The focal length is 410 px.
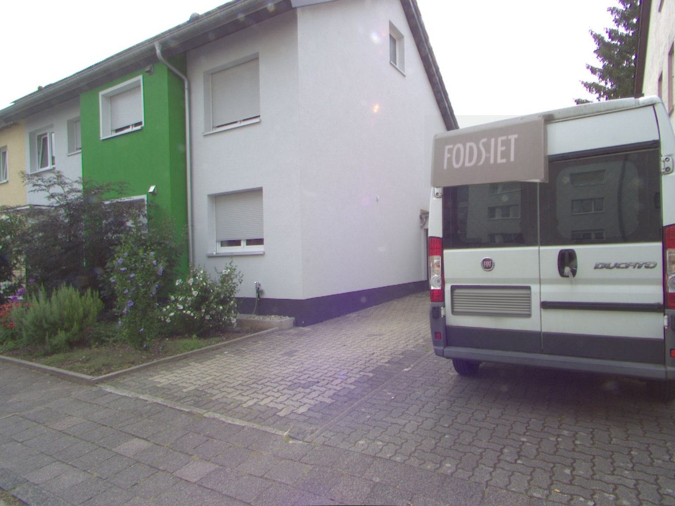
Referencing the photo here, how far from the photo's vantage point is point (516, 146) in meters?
3.64

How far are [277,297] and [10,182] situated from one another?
12.4 meters

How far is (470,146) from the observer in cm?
386

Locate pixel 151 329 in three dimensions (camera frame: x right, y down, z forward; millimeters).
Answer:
(-2876, 1144, 6466)

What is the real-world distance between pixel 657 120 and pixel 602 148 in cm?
39

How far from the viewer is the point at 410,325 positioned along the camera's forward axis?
8040mm

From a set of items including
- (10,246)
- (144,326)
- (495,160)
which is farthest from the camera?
(10,246)

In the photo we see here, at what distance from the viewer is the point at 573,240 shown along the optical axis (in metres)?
3.32

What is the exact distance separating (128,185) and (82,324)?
426cm

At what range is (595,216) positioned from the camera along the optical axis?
10.5 feet

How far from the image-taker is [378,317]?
352 inches

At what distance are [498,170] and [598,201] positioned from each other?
832mm

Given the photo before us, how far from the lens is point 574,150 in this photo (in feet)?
11.0

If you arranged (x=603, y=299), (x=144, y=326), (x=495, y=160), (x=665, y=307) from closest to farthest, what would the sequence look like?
1. (x=665, y=307)
2. (x=603, y=299)
3. (x=495, y=160)
4. (x=144, y=326)

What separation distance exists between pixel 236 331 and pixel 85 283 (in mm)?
3396

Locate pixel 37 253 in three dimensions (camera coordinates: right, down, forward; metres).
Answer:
(-5.65, 0.02, 7.98)

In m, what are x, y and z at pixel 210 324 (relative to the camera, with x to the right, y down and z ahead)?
(-2.19, 1.20, 7.22)

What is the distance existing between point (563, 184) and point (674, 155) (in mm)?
738

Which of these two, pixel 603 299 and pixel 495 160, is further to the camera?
pixel 495 160

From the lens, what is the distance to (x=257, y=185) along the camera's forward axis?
8673 mm

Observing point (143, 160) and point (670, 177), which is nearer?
point (670, 177)

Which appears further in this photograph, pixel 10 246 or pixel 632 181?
pixel 10 246

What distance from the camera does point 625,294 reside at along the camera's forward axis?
3.15m
